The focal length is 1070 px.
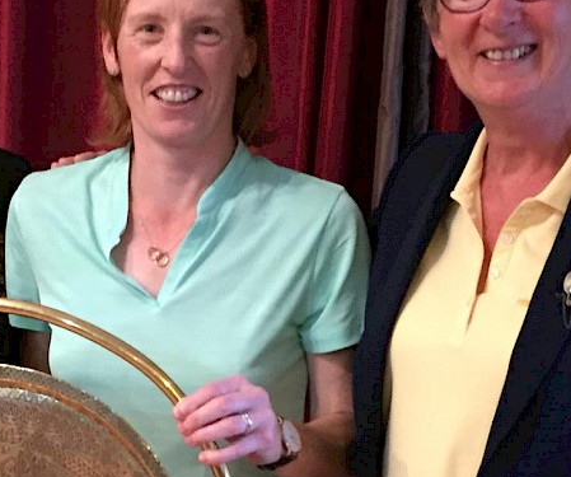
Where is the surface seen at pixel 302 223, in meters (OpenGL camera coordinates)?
(0.02, 0.02, -1.28)

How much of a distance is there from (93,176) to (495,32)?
1.69ft

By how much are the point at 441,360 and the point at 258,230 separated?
0.27 meters

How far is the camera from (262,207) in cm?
129

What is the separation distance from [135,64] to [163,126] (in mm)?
78

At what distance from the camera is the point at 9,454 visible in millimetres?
1111

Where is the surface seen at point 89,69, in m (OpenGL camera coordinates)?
(-0.33, 0.28, -1.82)

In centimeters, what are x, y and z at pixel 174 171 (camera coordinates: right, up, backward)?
(-13, 8, -130)

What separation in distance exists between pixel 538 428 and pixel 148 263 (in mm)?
490

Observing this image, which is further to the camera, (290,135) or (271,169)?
(290,135)

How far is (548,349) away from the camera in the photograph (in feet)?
3.58

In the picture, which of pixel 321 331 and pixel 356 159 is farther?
pixel 356 159

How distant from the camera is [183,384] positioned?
1225 mm

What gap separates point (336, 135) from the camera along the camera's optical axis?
168 centimetres

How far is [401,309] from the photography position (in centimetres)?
123

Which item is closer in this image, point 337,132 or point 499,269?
point 499,269

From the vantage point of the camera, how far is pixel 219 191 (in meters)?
1.28

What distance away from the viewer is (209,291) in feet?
4.09

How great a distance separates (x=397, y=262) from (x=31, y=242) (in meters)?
0.45

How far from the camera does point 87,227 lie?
4.25ft

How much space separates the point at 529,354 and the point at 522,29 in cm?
33
